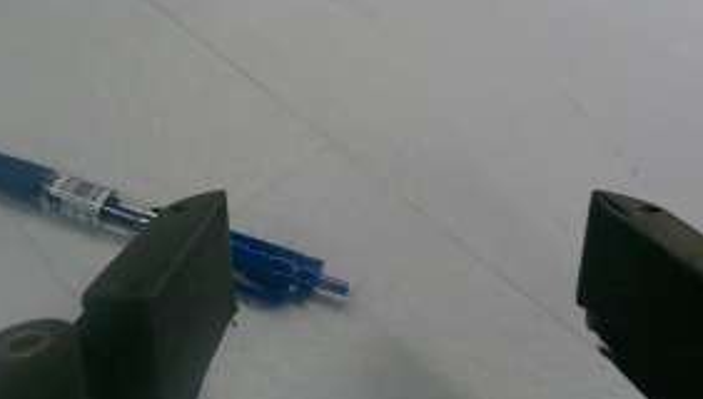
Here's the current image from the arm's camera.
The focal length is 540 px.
Input: Is the camera closer to point <659, 68> than to point <457, 188>?
Output: no
Input: I want to know how far point <457, 188> is from point <467, 165>.
Output: 1.1 centimetres
Input: Not the pixel distance, the real one: how far is point <659, 68> from point <3, 130>?
Output: 25.7 centimetres
